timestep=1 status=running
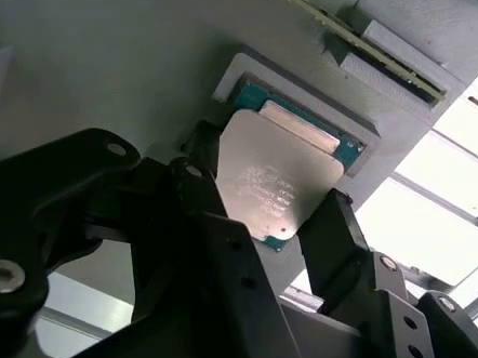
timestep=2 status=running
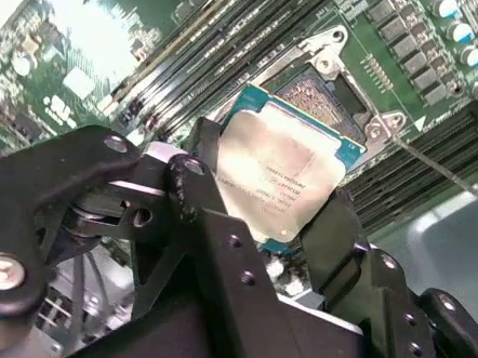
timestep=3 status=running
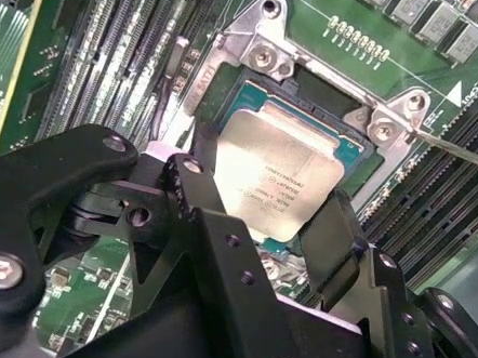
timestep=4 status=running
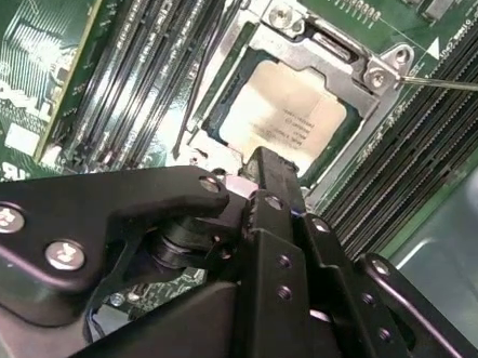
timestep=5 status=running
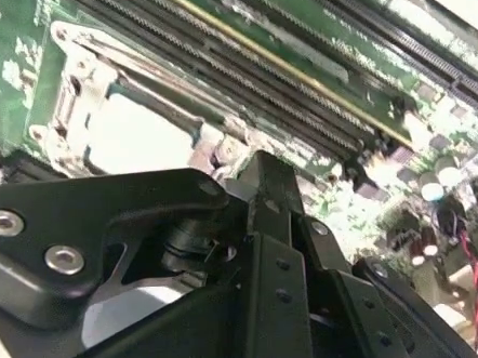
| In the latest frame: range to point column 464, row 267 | 7.2 in. |
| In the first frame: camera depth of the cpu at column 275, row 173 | 5.6 in. |
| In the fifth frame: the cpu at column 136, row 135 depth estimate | 7.4 in. |
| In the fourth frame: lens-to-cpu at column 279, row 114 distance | 7.1 in. |
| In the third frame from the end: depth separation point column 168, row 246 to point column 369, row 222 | 2.6 in. |
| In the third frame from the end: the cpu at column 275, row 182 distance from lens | 5.7 in. |
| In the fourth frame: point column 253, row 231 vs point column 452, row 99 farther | Point column 452, row 99. |
